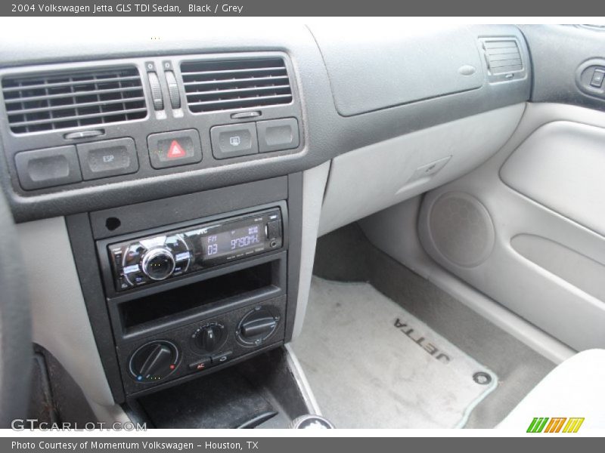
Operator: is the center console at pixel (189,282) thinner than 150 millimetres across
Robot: no
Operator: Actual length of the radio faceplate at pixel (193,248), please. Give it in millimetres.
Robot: 179 millimetres
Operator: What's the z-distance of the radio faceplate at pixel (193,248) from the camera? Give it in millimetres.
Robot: 851 millimetres
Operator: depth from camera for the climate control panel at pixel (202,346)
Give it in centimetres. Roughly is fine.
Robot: 94 centimetres
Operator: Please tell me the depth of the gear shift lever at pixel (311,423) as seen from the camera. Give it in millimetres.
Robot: 892 millimetres
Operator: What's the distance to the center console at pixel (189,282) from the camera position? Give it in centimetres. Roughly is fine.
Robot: 87 centimetres
